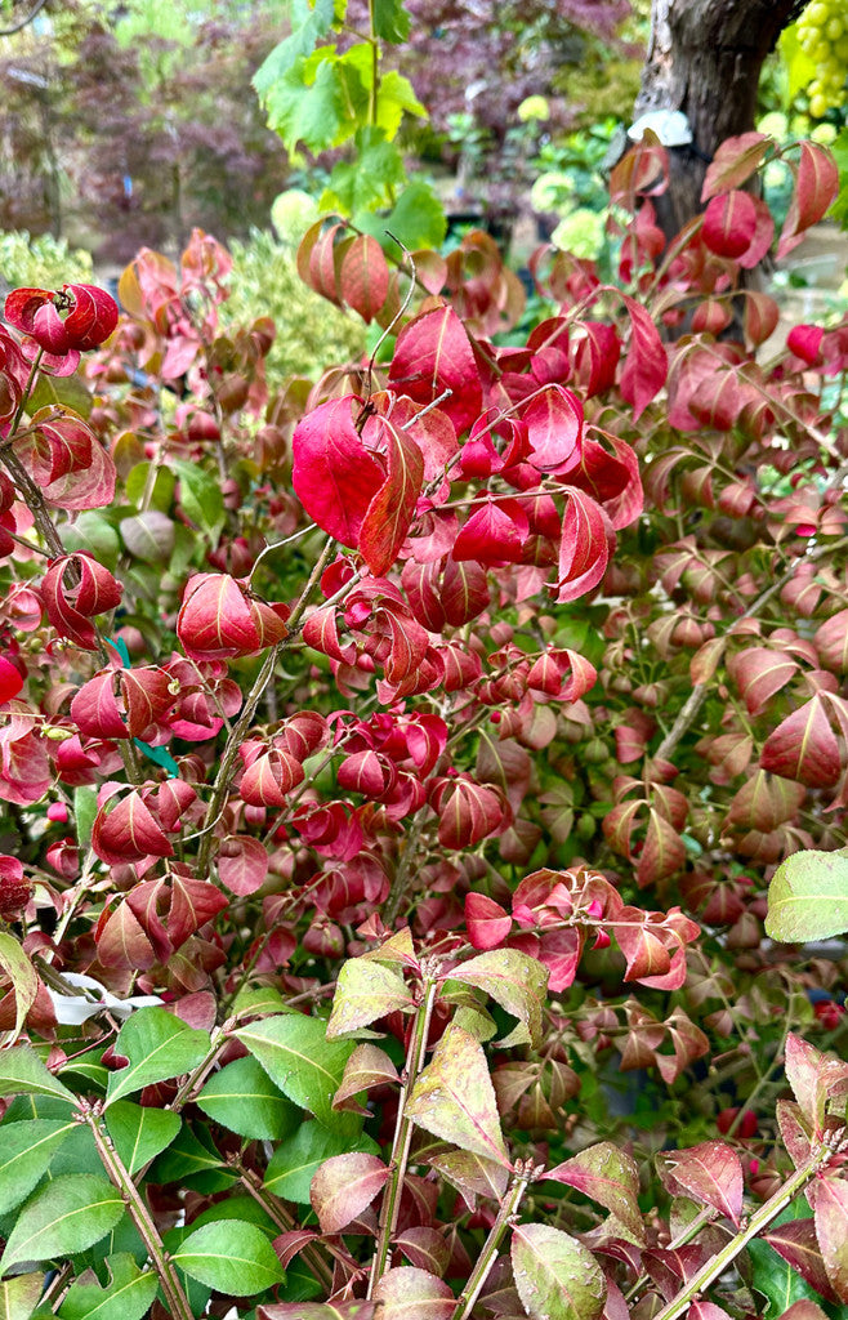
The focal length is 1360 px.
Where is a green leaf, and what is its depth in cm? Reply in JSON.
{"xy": [459, 1097], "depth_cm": 42.1}
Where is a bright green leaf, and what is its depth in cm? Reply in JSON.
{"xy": [299, 1058], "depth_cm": 49.0}
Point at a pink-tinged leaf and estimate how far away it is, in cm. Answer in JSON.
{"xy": [334, 471], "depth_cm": 41.5}
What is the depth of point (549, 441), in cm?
46.8
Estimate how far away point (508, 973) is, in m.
0.46
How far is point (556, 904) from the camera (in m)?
0.53
